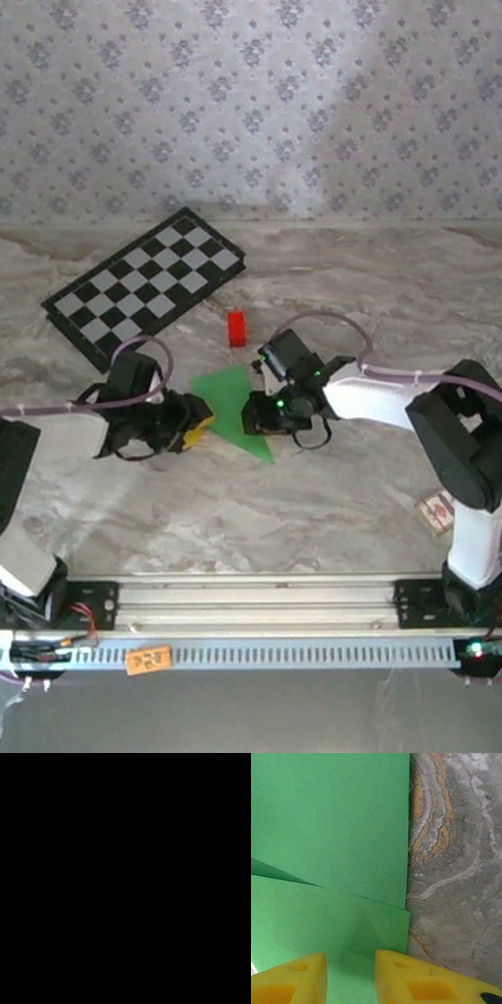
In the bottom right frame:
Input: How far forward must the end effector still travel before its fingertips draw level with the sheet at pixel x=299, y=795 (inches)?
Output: 1.1 inches
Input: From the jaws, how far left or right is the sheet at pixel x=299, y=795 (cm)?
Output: 1.8 centimeters to the left
